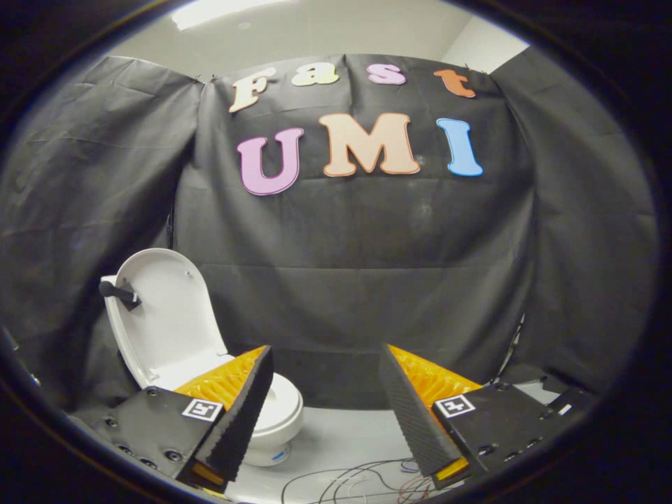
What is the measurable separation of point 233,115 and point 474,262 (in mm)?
1254

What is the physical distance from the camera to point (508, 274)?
2.254 ft

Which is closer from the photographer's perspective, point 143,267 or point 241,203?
point 143,267

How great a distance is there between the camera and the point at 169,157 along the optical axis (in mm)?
730

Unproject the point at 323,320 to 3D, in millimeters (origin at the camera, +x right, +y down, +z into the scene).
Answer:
(-44, 287, 798)

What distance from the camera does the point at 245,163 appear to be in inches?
32.37

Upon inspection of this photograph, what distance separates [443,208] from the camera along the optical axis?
0.72 metres

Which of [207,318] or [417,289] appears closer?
[207,318]

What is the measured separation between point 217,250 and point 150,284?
38.7 centimetres

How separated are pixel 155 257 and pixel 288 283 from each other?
0.48 m

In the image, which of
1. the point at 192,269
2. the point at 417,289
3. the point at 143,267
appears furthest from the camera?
the point at 417,289

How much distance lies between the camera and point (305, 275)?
31.77 inches

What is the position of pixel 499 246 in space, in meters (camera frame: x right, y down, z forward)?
(0.612, -0.033, 0.701)

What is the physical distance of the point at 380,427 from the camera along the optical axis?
0.60 metres

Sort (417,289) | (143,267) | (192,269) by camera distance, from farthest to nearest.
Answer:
(417,289) → (192,269) → (143,267)

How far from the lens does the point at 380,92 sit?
711mm

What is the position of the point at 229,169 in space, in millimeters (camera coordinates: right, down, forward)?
(-443, -405, 840)

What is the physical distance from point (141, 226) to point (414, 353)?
123.2 cm

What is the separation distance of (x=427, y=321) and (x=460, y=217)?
0.44 metres

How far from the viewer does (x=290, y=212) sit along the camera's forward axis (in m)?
0.81

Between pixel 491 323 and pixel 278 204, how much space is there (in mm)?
969

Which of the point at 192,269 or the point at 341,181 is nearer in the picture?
the point at 192,269

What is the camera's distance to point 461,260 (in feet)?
2.39
